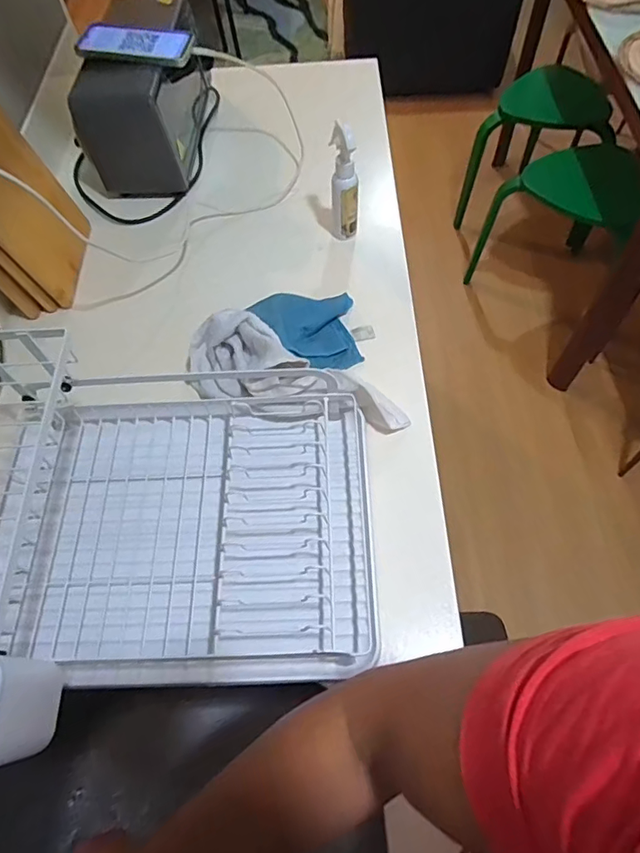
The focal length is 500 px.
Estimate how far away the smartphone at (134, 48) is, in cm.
74.0
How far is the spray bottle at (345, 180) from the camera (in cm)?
70.8
